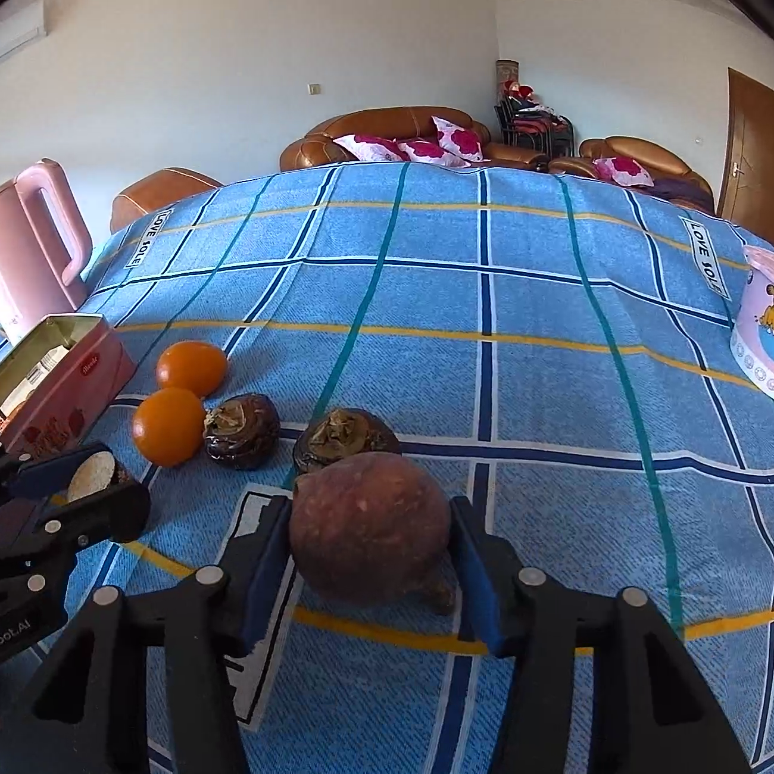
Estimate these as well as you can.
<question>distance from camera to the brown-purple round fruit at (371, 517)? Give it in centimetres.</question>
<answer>9.0 centimetres</answer>
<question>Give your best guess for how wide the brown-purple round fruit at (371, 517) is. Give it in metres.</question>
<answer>0.044 metres</answer>
